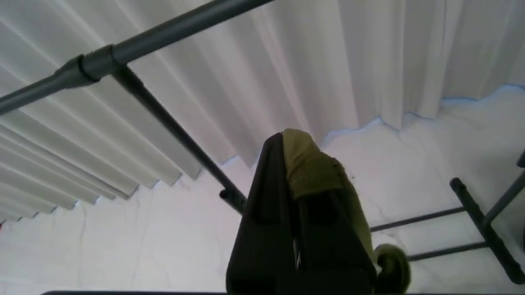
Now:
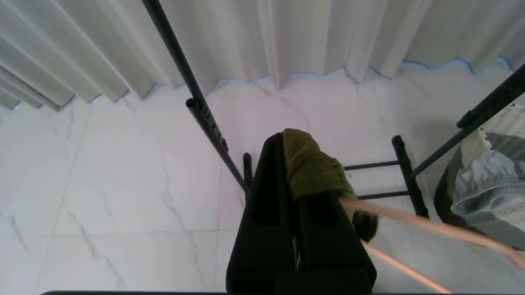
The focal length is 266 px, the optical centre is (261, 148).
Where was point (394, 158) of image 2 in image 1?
[458, 204]
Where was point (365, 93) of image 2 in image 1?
[407, 138]
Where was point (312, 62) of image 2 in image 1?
[344, 119]
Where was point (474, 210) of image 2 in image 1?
out of view
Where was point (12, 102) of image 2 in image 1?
[94, 197]
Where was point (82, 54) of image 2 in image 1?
[142, 151]
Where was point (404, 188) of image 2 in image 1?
[480, 239]
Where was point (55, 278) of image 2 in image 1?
out of view
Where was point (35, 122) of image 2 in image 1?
[110, 212]
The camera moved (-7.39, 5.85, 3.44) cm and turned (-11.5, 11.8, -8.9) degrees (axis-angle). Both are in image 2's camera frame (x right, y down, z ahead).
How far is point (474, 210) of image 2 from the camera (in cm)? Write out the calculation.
Same point in image 1: out of view, so can't triangulate
Depth by eye: about 75.6 cm
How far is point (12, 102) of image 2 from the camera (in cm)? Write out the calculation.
Same point in image 1: (94, 197)
Lens distortion: small
Without the rotation = (94, 197) rotated by (11.5, -11.8, 8.9) degrees = (4, 111)
Disparity in y = 111 - 102 = 9 px, too small to triangulate
Depth by eye: about 156.0 cm
